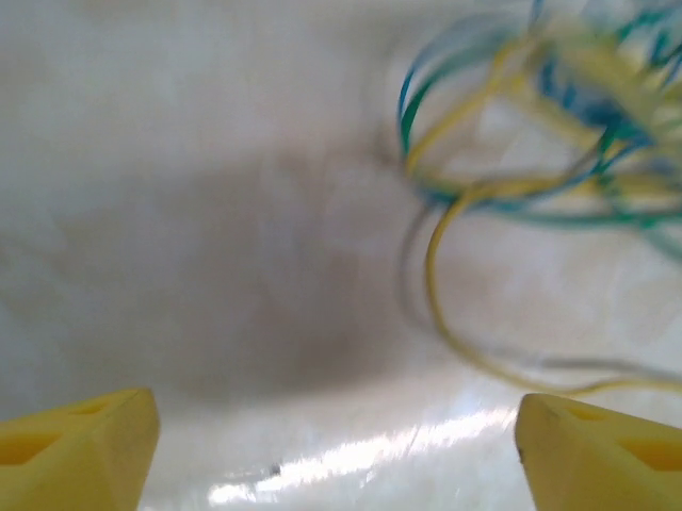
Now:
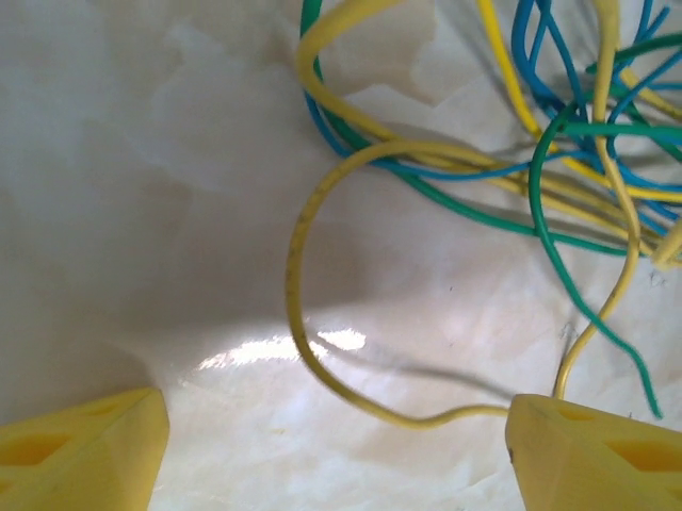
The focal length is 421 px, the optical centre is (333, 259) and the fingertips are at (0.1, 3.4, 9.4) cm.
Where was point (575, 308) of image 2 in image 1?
out of view
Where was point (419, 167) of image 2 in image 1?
[505, 201]
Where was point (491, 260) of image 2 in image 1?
[596, 254]
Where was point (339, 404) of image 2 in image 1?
[507, 390]
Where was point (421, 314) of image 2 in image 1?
[548, 313]
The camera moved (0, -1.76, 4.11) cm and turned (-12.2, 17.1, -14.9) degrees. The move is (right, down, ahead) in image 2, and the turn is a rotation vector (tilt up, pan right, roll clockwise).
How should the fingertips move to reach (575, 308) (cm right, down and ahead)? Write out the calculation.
Same point in image 1: out of view, so can't triangulate
Depth: about 15.5 cm
Right of the camera = (x - centre x) * depth / focal length = (575 - 333) * 15.5 / 421 = 8.9 cm
Down from the camera = (y - centre y) * depth / focal length = (308 - 259) * 15.5 / 421 = 1.8 cm
Offset = (right, down, depth) - fingertips = (8.9, 1.8, 15.5) - (0.1, 3.4, 9.4) = (8.8, -1.6, 6.1) cm
Would closing now pinch that exact spot? no
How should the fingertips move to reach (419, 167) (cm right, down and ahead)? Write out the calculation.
Same point in image 1: (505, 201)
Lens distortion: small, but there's too little parallax to triangulate reliably
Depth: about 10.9 cm
Right of the camera = (x - centre x) * depth / focal length = (419 - 333) * 10.9 / 421 = 2.2 cm
Down from the camera = (y - centre y) * depth / focal length = (167 - 259) * 10.9 / 421 = -2.4 cm
Offset = (right, down, depth) - fingertips = (2.2, -2.4, 10.9) - (0.1, 3.4, 9.4) = (2.1, -5.8, 1.5) cm
Would closing now pinch that exact spot? no
